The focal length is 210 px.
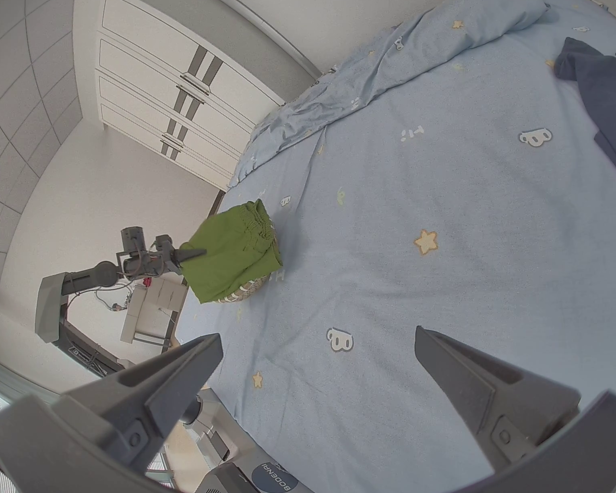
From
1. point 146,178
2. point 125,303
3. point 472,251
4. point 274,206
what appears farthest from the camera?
point 125,303

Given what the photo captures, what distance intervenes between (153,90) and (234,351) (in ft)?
6.159

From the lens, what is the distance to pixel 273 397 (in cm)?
35.7

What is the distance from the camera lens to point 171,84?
3.540 ft

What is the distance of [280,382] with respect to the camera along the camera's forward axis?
361 mm

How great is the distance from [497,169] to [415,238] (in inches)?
6.29

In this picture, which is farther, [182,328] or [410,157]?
[182,328]

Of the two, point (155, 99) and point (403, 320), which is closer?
point (403, 320)

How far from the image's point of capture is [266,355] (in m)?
0.418

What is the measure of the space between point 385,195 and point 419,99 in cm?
26.5

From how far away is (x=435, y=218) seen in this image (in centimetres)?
27.2

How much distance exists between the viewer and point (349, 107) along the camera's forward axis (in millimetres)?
556

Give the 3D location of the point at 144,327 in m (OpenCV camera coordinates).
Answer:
(-2.475, 1.257, 2.578)

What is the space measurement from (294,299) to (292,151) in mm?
580

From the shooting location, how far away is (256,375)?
41.7cm

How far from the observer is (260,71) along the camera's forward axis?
40.67 inches

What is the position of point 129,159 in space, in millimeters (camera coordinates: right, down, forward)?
(-2103, -986, 1866)

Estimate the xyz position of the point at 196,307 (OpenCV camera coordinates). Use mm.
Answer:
(-510, 284, 874)

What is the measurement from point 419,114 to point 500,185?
9.78 inches

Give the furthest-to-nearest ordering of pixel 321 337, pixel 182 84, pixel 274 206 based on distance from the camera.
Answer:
pixel 182 84 → pixel 274 206 → pixel 321 337

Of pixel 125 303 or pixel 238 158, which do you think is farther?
pixel 125 303

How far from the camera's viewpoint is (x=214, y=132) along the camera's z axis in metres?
1.507

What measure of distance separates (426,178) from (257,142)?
0.915 metres
